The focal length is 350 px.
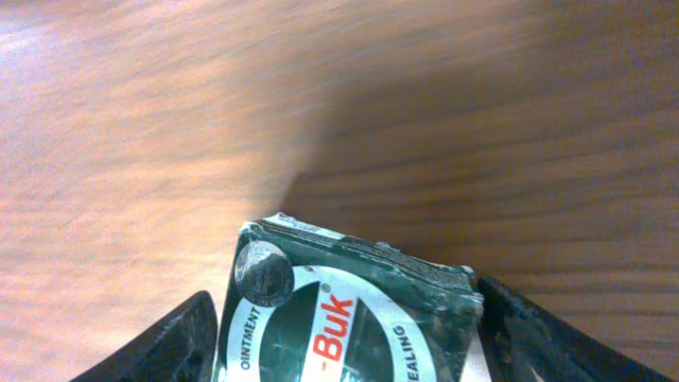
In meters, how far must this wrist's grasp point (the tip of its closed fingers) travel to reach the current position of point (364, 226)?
0.028

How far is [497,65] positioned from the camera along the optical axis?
3.70 inches

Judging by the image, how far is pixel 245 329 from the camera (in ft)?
0.268

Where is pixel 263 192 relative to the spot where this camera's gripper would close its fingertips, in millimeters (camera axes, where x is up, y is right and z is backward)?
(34, -24, -20)

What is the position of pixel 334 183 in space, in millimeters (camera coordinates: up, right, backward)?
(2, -1, -108)

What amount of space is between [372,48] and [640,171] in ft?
0.255

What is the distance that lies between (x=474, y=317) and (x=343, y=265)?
1.17 inches

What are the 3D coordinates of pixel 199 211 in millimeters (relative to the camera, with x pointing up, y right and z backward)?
(-8, -48, -122)

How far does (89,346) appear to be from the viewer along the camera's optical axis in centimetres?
14.0

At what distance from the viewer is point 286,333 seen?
0.079 metres

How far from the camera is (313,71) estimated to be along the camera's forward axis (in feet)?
0.356

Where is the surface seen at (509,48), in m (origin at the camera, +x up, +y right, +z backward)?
(0.038, 0.047, -0.093)

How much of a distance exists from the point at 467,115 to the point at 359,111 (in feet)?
0.102

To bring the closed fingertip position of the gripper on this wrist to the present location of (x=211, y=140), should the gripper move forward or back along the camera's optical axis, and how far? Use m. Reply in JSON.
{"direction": "forward", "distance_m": 0.025}

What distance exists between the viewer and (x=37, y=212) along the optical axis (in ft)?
0.475

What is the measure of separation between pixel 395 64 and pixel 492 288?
0.220 feet

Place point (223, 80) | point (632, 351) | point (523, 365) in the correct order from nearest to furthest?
point (523, 365) → point (632, 351) → point (223, 80)

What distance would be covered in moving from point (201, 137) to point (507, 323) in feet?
0.353

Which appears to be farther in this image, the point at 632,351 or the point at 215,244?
the point at 215,244

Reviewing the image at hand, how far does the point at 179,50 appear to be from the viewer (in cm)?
12.1

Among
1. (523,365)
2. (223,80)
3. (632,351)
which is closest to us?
(523,365)

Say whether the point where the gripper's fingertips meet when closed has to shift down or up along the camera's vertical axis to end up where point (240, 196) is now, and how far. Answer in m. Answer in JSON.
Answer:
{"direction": "up", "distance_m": 0.032}

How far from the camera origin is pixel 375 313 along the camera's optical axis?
75mm

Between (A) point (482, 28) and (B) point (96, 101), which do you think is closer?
(A) point (482, 28)

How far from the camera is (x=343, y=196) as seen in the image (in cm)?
10.8

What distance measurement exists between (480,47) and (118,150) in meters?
0.131
